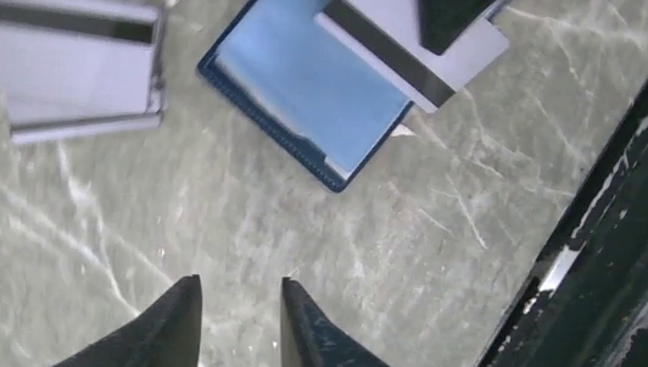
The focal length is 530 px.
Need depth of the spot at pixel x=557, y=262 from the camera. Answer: approx. 13.0 inches
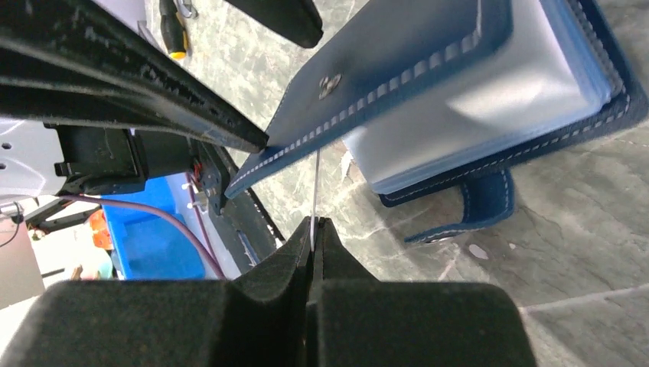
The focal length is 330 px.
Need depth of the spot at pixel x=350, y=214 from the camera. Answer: approx. 8.0 inches
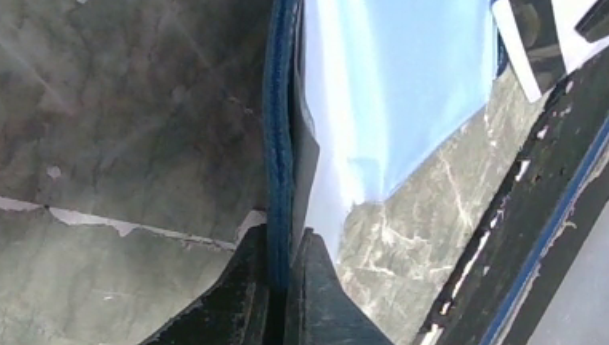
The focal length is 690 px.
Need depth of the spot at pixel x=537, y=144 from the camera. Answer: approx. 11.7 inches
